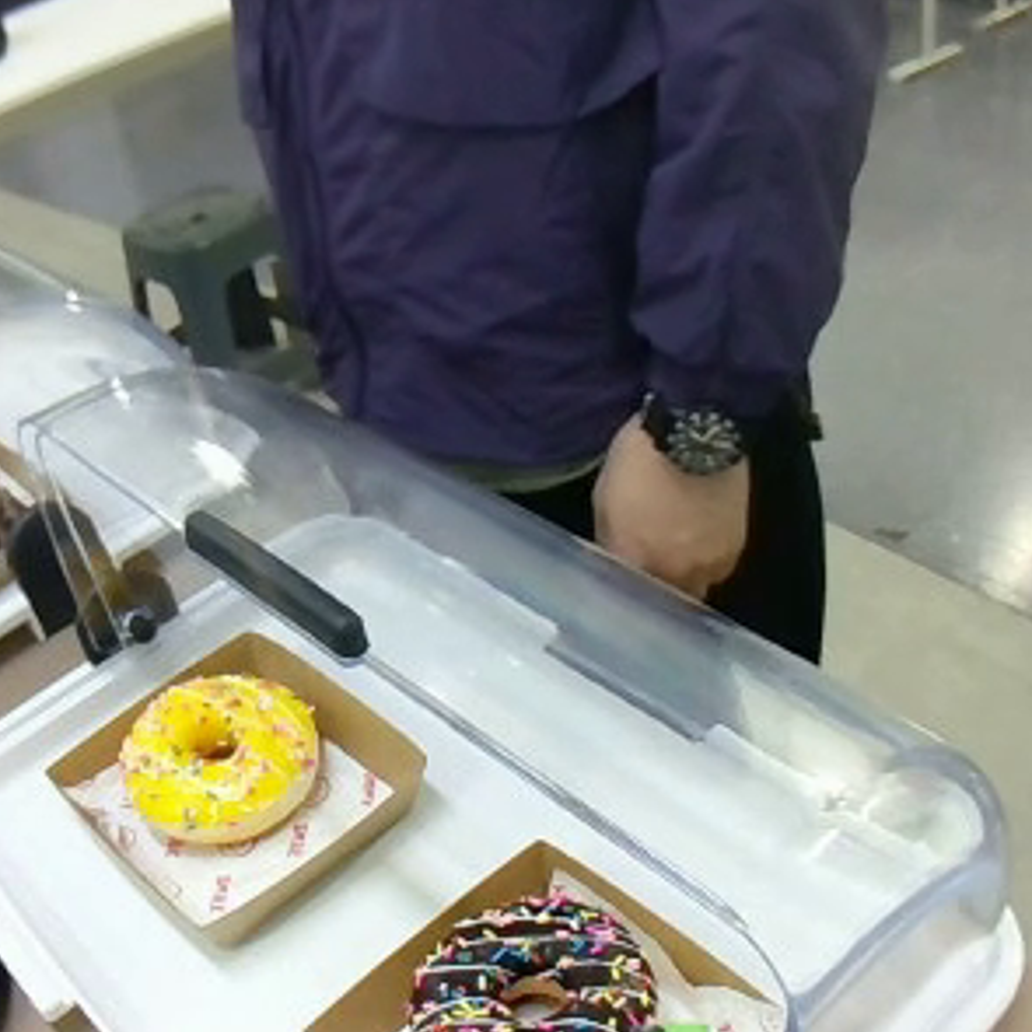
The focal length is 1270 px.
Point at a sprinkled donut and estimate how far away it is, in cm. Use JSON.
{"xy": [561, 949], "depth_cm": 46.7}
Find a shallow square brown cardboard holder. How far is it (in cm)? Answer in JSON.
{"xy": [351, 722], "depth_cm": 60.4}
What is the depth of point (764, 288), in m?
0.513
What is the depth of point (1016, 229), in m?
2.602
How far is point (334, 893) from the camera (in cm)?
55.5
